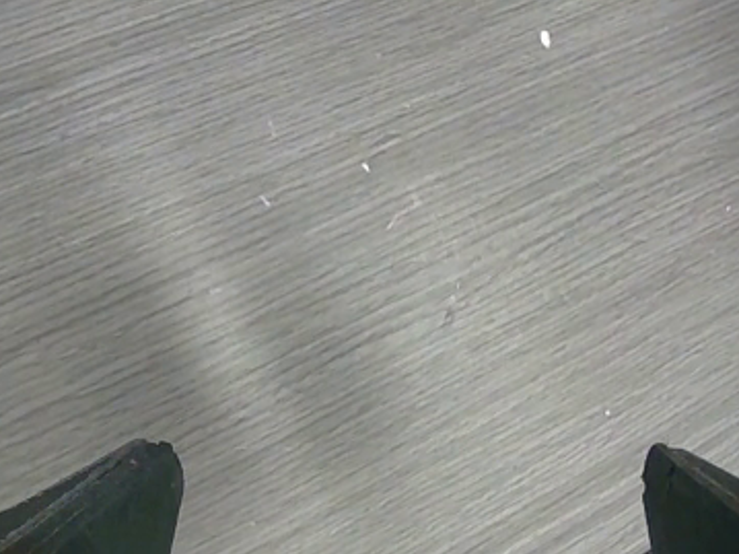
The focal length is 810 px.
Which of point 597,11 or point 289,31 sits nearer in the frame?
point 289,31

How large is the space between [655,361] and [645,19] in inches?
4.94

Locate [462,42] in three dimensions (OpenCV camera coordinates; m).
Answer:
(0.032, -0.078, 0.279)

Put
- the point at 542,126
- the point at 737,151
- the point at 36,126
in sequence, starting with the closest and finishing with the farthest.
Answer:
the point at 36,126, the point at 542,126, the point at 737,151

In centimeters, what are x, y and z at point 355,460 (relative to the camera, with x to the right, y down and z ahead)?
(-0.5, 6.1, 26.5)

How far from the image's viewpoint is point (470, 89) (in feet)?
0.92

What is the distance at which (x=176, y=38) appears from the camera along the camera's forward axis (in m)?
0.26

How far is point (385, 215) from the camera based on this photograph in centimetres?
27.0

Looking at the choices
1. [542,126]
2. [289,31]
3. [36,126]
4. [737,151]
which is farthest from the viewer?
[737,151]

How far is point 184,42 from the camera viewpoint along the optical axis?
25.5cm

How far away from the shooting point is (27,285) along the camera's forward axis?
9.49 inches

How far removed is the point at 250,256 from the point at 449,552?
12.2 cm

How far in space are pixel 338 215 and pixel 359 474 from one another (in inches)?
3.36

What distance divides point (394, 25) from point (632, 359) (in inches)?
5.69

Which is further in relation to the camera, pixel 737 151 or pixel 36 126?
pixel 737 151

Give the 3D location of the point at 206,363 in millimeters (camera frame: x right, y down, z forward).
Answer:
(-50, 27, 253)

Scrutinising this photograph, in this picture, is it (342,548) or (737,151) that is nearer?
(342,548)

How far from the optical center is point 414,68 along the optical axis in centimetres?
27.5

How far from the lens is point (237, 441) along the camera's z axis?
255mm

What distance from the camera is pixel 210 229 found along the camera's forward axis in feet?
0.84

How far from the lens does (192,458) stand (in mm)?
251

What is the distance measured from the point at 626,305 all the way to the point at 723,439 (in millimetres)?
70

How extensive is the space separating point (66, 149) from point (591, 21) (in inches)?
7.14
